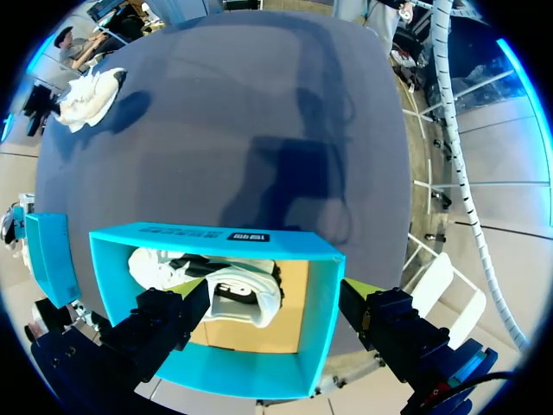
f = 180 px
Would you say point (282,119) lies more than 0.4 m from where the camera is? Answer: no
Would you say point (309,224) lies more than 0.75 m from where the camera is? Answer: no
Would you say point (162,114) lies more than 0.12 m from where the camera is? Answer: yes
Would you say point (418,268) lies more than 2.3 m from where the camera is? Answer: no
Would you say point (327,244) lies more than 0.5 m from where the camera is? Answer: no
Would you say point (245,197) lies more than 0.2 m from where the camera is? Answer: yes
